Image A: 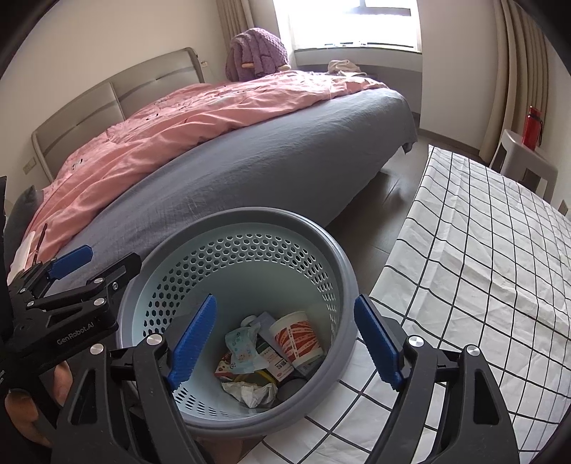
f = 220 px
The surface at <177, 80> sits 61.4 inches from the camera.
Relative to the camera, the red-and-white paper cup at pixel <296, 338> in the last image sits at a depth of 12.2 inches.
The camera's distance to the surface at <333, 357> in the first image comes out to 5.4 inches.
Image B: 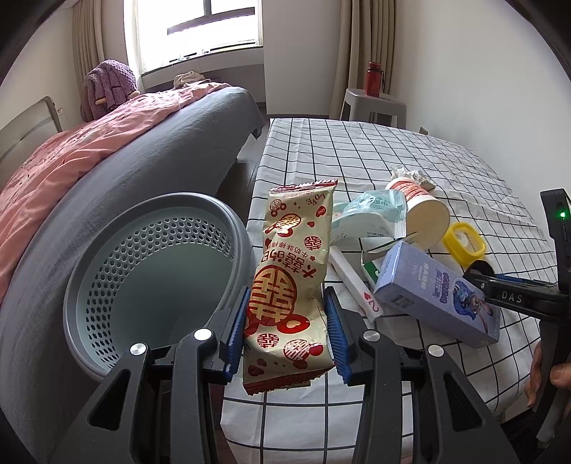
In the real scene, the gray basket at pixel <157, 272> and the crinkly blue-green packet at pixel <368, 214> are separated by 13.5 inches, point to point.
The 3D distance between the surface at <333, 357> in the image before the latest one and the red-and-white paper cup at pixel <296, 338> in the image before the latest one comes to 7.4 inches.
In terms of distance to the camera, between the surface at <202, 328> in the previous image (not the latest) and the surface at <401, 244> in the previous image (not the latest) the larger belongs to the surface at <401, 244> in the previous image (not the latest).
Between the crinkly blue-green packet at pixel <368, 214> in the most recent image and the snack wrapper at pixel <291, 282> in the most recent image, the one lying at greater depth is the crinkly blue-green packet.
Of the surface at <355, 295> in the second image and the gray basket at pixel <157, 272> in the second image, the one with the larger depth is the gray basket at pixel <157, 272> in the second image.
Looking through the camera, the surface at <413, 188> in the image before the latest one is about 40.4 inches away.
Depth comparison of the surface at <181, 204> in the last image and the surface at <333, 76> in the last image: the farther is the surface at <333, 76> in the last image.
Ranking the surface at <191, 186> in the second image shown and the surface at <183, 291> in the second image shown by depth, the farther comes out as the surface at <191, 186> in the second image shown.
